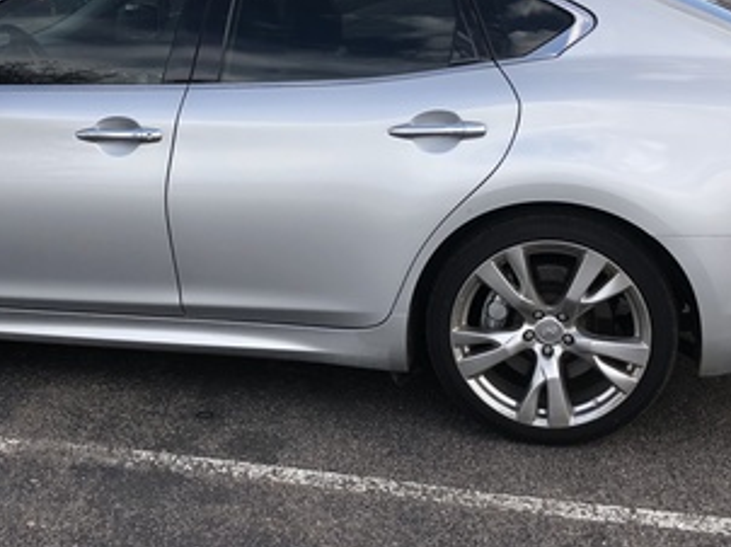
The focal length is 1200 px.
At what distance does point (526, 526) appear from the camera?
11.6 ft

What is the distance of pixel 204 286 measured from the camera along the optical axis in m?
4.03

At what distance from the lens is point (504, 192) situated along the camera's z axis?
3777 mm

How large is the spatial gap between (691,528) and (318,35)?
1928 millimetres

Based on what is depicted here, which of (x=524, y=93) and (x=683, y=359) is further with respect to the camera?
(x=683, y=359)

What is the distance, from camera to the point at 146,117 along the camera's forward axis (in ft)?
13.0

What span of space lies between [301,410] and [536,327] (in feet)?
3.07

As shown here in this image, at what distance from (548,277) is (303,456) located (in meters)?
0.98

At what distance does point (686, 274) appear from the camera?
380cm

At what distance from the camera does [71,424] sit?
412cm

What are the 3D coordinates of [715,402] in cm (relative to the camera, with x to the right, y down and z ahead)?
(125, 46, 449)

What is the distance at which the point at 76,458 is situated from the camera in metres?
3.85

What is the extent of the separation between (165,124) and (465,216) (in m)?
1.03

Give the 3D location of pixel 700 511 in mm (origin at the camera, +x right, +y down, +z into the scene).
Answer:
(974, 697, 3656)

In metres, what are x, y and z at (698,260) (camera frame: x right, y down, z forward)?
(1.00, -0.04, 3.77)

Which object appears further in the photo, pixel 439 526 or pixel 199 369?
pixel 199 369

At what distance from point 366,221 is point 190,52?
88cm

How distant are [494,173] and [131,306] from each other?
1.32 m

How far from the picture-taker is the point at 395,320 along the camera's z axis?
3.96 metres

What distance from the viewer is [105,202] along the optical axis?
13.1ft

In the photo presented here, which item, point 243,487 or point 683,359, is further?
point 683,359
